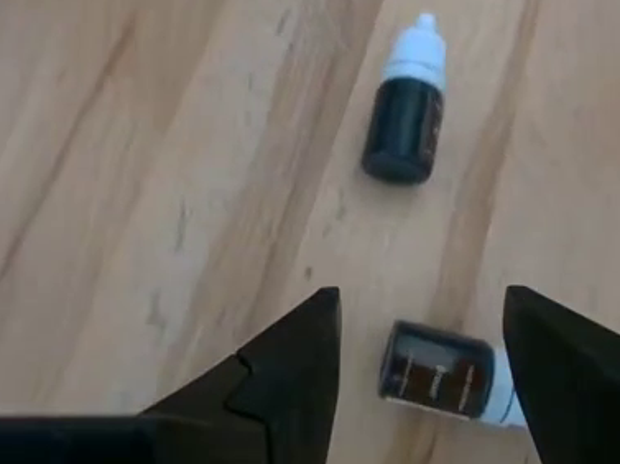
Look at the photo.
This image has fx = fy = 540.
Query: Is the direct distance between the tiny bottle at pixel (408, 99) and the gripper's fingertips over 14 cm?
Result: Nope
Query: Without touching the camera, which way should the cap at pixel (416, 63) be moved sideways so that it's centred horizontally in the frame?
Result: Left
